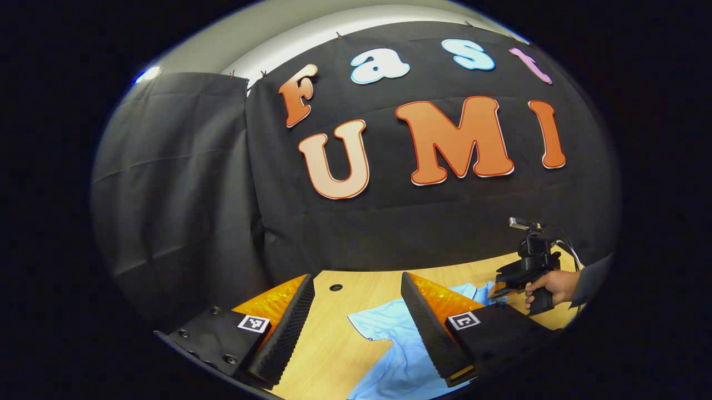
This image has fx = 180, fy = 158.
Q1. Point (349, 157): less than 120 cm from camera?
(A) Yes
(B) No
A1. A

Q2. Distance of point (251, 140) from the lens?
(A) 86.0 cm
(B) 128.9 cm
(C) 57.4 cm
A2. A

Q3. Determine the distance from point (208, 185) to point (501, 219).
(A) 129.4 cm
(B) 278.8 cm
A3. A

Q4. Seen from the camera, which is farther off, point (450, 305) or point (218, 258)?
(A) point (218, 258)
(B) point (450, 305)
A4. A

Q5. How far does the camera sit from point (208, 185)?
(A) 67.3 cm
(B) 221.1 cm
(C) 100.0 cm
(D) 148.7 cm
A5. A

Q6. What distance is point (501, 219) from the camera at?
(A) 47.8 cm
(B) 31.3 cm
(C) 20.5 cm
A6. A

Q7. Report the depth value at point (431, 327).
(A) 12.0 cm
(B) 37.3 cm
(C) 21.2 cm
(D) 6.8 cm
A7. D

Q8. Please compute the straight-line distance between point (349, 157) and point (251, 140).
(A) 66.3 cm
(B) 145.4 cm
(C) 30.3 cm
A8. A

